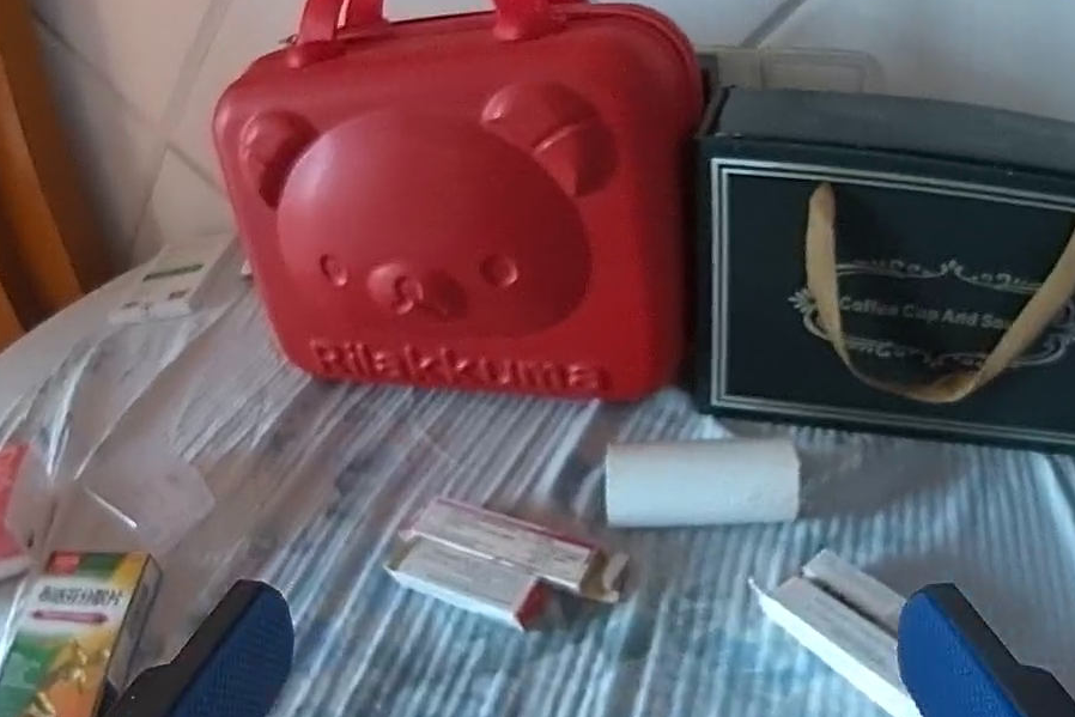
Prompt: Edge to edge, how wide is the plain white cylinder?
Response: Approx. 4.2 cm

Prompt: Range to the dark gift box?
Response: Approx. 33.0 cm

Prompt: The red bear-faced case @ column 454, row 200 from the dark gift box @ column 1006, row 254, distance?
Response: Approx. 28.4 cm

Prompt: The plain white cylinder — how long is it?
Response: Approx. 9.7 cm

